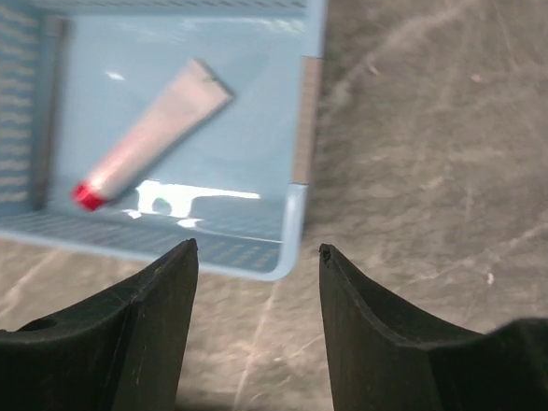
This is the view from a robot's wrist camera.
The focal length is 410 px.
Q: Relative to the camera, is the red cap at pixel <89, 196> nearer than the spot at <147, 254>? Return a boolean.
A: false
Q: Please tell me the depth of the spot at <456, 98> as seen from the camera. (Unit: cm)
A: 31.0 centimeters
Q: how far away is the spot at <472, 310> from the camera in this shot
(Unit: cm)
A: 31.7 centimeters
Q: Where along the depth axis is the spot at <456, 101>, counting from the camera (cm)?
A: 31.0 centimeters
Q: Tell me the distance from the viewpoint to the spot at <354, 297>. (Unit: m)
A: 0.091 meters
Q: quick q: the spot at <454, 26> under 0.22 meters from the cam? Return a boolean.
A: false
